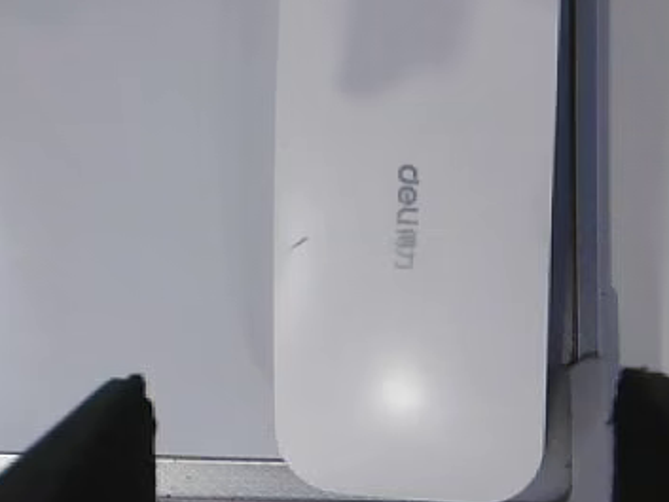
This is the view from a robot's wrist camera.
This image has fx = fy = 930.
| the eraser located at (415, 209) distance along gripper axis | 8.7 cm |
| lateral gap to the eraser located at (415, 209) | 1.0 cm to the right |
